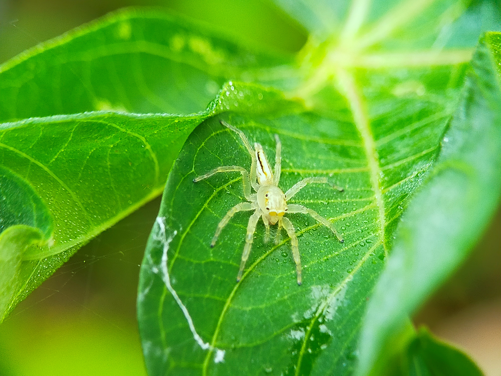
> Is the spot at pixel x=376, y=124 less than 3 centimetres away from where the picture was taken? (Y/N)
N
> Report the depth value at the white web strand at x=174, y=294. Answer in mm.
About 59 millimetres
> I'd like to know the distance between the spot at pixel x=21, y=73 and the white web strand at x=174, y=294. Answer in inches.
About 1.5 inches
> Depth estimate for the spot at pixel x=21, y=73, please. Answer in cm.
About 7.8 centimetres
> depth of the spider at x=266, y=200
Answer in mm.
About 76 millimetres
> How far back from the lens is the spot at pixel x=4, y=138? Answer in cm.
About 6.4 centimetres
